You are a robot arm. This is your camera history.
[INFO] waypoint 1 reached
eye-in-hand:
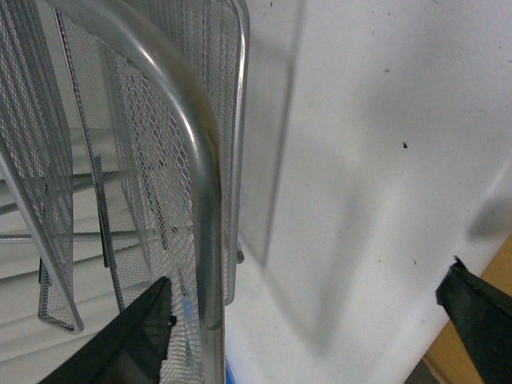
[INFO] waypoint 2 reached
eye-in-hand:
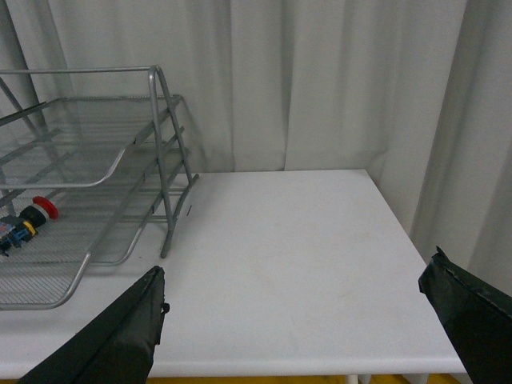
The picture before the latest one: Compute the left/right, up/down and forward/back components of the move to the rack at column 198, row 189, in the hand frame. Left 2.3 cm, up 3.4 cm, back 0.9 cm.
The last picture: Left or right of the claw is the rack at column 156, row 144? Left.
